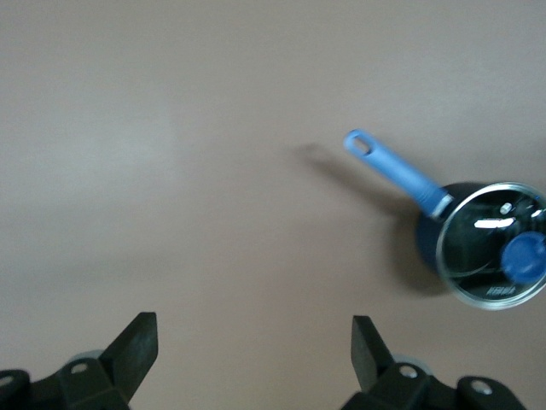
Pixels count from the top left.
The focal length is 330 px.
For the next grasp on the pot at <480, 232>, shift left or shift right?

right

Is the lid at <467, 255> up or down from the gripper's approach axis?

down

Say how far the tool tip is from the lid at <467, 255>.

42.6 centimeters

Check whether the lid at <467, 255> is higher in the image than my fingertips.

yes

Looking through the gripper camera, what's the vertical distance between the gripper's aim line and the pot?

up by 0.2 centimeters

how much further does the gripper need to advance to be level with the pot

30.0 centimeters

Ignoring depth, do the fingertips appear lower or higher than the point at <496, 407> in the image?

higher

